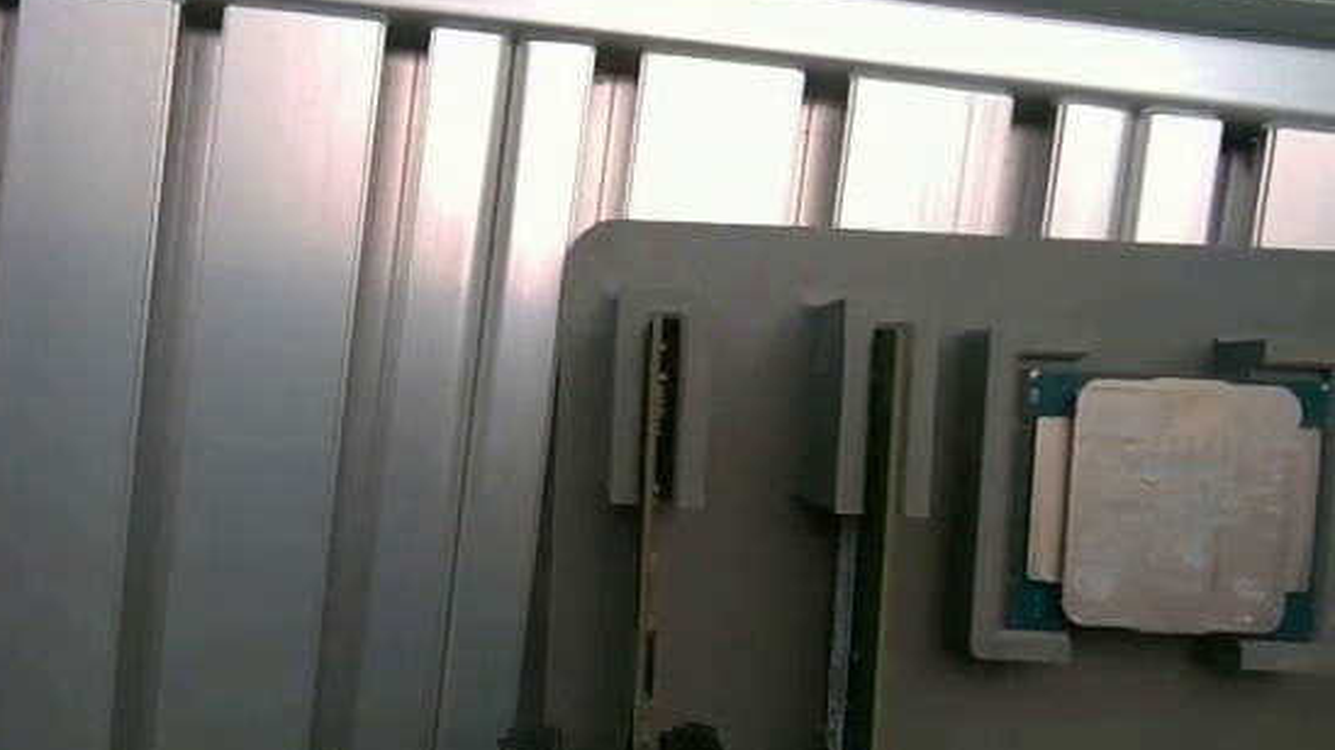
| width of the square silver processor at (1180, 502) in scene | 4.3 centimeters |
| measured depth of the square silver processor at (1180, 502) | 16.2 centimeters |
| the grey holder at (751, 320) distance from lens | 17.5 centimeters |
